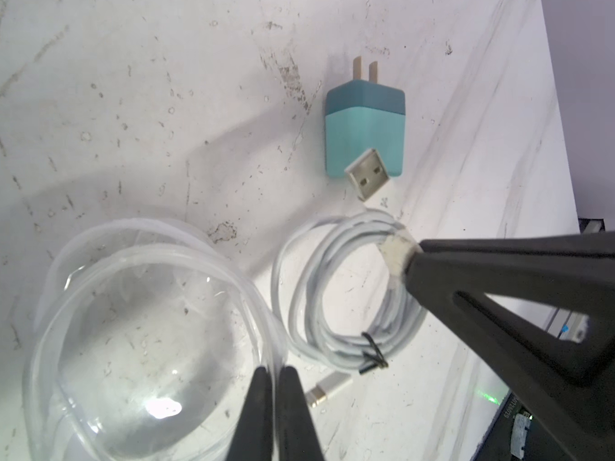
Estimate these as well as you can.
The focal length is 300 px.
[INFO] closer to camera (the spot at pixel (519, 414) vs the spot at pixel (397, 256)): the spot at pixel (397, 256)
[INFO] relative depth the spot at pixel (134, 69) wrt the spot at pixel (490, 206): -178 millimeters
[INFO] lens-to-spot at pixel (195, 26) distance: 129 millimeters
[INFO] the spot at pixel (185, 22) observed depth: 126 millimeters
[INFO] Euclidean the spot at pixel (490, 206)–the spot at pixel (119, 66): 303 millimeters
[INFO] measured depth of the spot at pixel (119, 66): 112 millimeters
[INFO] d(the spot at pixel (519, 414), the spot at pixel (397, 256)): 308 millimeters
